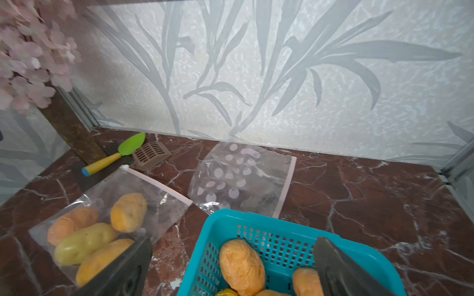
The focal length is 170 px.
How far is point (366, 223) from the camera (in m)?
0.352
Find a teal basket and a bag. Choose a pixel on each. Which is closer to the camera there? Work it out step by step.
Teal basket: at (282, 241), depth ≈ 26.8 cm
Bag: at (242, 176), depth ≈ 44.3 cm
Compare the depths: 26.8 < 44.3
Answer: teal basket
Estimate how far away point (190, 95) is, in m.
0.514
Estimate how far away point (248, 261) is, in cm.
26.0
